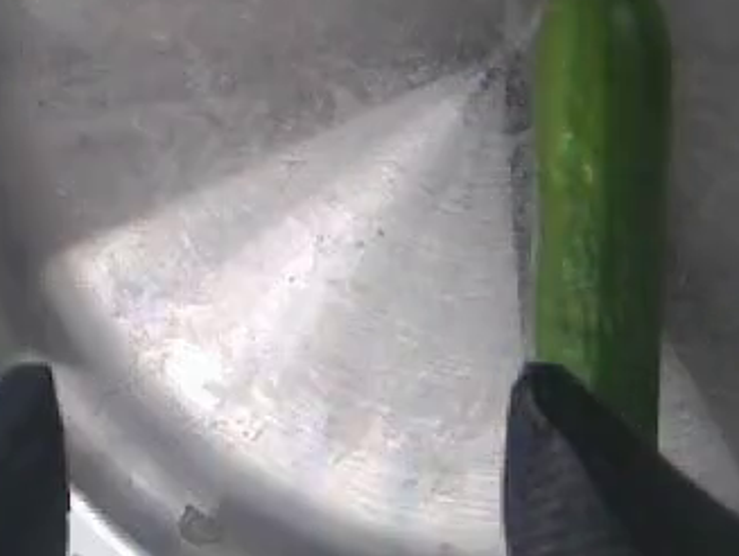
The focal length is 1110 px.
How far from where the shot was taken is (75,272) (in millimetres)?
240

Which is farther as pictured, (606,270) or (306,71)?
(306,71)

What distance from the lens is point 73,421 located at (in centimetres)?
24.2

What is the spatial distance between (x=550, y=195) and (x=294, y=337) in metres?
0.064

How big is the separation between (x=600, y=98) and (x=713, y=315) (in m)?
0.055

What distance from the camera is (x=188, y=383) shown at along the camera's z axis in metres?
0.241

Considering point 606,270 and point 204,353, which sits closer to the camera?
point 606,270

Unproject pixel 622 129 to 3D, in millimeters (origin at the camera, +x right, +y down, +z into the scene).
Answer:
(44, -26, 199)

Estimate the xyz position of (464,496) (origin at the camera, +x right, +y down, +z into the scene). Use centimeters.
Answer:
(1.9, 4.5, 24.0)

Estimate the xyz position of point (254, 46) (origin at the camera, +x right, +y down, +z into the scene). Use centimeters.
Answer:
(-2.4, -4.8, 22.7)

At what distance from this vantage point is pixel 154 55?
0.230 meters

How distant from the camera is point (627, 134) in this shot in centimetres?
19.9

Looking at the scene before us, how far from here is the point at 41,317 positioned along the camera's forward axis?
0.794 feet

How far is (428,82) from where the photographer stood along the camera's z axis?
22.4cm

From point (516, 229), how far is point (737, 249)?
0.042 metres

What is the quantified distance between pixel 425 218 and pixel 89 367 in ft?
0.264

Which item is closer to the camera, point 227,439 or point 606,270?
point 606,270

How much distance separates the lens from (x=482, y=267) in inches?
9.04

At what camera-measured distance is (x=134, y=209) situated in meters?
0.237

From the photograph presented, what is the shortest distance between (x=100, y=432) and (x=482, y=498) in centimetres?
8.2

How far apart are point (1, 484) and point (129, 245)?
0.148m
